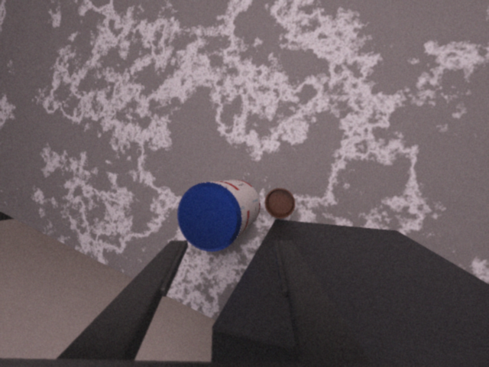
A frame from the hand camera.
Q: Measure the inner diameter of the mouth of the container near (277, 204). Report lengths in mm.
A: 38
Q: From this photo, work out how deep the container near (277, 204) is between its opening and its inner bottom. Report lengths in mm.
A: 15
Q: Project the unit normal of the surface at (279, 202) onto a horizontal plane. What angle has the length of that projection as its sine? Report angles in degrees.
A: 0
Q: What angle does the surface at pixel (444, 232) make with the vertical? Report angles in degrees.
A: 90
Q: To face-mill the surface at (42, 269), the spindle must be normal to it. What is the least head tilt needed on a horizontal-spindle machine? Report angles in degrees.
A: 0
